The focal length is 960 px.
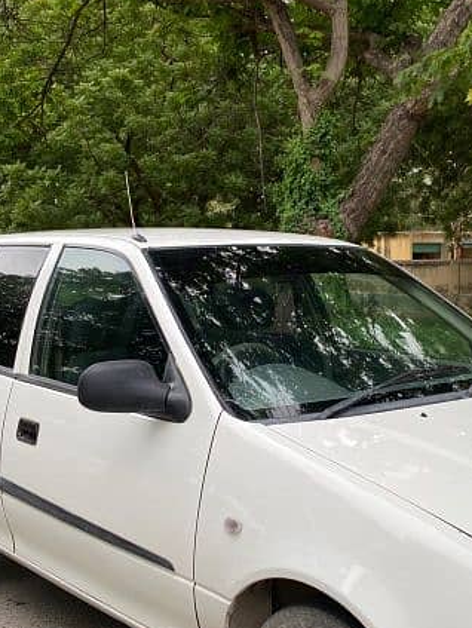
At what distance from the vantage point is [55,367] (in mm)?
3861

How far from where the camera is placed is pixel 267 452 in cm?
279

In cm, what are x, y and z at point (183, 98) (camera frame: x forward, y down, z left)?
(1470, -325, 79)

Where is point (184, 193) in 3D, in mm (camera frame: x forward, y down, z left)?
(15291, -1890, 797)

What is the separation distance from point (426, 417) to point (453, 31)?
7.57 metres

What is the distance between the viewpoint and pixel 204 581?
2.94m

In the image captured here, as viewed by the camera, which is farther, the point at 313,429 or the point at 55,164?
the point at 55,164

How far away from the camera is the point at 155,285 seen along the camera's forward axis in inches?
137

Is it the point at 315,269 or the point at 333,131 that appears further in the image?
the point at 333,131

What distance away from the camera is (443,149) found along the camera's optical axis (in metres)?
16.7

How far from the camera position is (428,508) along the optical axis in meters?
2.41

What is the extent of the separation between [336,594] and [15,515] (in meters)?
1.91

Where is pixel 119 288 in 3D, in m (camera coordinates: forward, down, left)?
(3.66, -0.09, 0.44)

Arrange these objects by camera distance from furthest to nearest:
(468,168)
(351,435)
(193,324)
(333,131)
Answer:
(468,168), (333,131), (193,324), (351,435)

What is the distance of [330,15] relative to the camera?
10695 millimetres

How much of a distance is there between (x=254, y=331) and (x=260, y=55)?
9.97 m

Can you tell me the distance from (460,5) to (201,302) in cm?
744

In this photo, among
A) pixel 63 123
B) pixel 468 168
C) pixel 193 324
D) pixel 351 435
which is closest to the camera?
pixel 351 435

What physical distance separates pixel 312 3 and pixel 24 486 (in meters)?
8.01

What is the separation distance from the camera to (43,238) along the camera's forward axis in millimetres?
4316

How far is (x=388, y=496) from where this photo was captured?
8.10ft

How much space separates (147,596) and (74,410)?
756 millimetres

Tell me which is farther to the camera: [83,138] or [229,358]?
[83,138]
